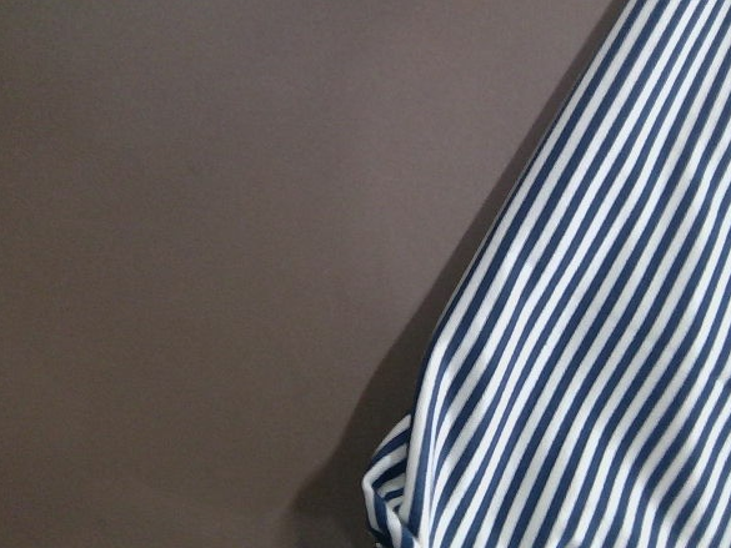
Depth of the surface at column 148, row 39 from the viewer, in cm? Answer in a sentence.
Relative to the camera, the surface at column 148, row 39 sits at a depth of 19.8 centimeters.
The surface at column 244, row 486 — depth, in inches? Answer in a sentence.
From the viewpoint of this photo, the surface at column 244, row 486 is 7.1 inches away.
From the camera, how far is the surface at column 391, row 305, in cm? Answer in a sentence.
Measured from the camera, the surface at column 391, row 305 is 18.9 centimeters away.
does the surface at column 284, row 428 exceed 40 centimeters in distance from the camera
No
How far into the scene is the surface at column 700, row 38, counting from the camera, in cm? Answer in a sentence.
The surface at column 700, row 38 lies at roughly 20.2 centimeters from the camera.
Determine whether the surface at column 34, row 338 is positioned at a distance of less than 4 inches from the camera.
No
